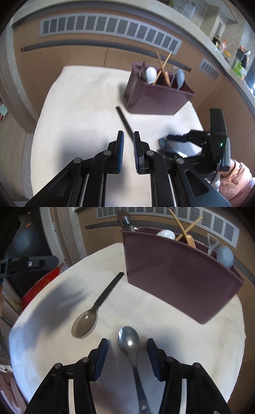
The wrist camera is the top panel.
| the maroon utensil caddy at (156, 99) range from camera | 8.7 in. |
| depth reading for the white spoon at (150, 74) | 9.2 in. |
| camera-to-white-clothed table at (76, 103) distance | 9.0 in. |
